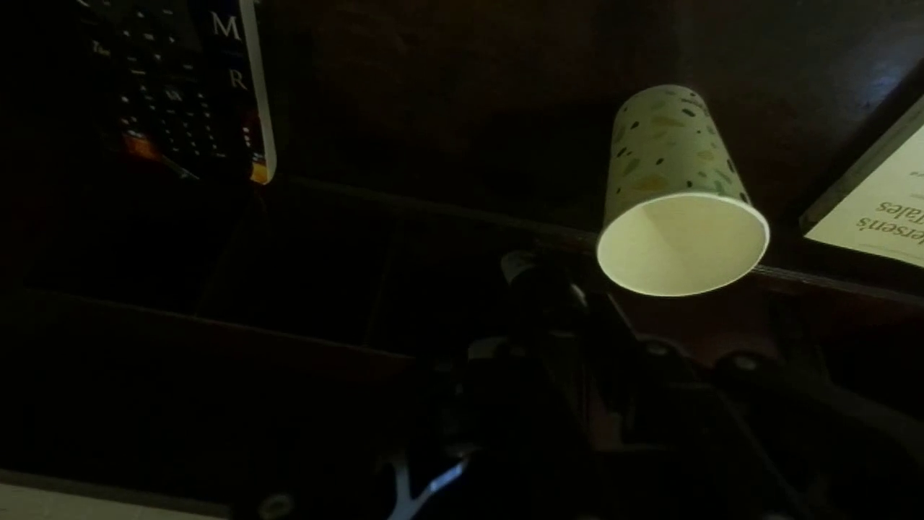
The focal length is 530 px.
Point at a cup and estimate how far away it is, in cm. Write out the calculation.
Location: (684, 237)
Edge pixels: (616, 116), (708, 290)
Size in pixels = sqrt((708 - 616)**2 + (290 - 116)**2) = 197 px
Real size ~ 12.1 cm
Distance from the camera = focal length * real size / size in pixels = 530 * 12.1 / 197 = 32.6 cm
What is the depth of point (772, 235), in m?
0.42
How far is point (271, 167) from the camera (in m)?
0.40
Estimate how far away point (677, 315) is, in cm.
44.1
